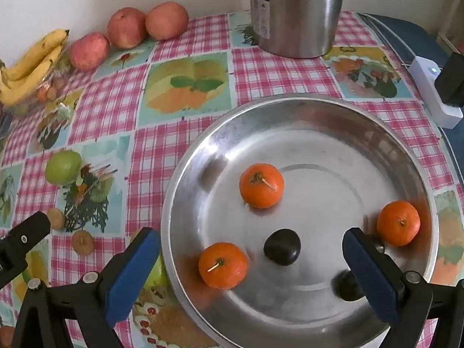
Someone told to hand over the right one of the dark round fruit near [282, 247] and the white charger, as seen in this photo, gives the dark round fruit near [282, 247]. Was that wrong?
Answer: yes
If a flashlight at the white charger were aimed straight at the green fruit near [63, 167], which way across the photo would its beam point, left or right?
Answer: left
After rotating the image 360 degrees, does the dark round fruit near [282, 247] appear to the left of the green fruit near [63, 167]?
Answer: no
